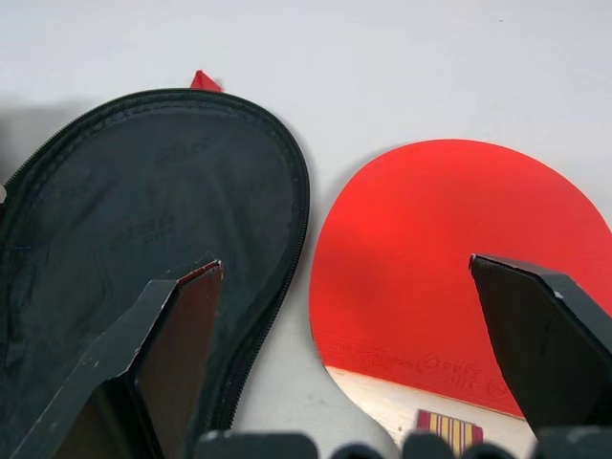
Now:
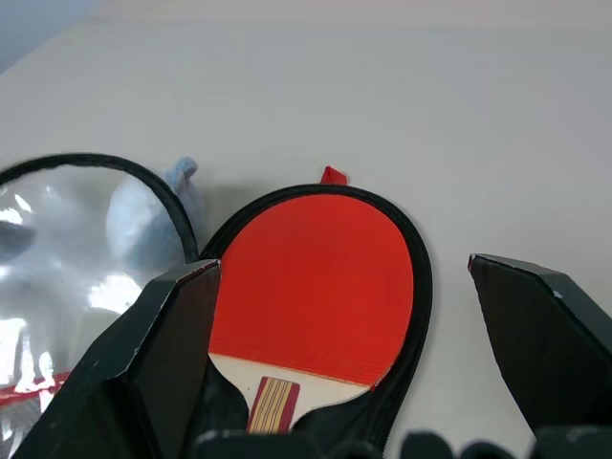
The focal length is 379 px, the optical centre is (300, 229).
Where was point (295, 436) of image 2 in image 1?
on the gripper
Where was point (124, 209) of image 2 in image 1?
out of view
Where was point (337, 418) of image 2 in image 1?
hidden
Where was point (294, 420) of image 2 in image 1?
hidden
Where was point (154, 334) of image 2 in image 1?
on the gripper
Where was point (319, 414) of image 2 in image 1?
hidden
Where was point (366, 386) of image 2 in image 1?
hidden
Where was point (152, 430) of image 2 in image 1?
on the gripper
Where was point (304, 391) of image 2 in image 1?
hidden
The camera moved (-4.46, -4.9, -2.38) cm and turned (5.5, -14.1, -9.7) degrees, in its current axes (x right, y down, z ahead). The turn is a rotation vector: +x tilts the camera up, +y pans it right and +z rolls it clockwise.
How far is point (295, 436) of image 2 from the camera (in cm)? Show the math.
In image 1: it moves with the camera, so can't triangulate
Depth ≈ 5.1 cm
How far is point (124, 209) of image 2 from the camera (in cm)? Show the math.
In image 1: out of view, so can't triangulate
Depth ≈ 25.6 cm
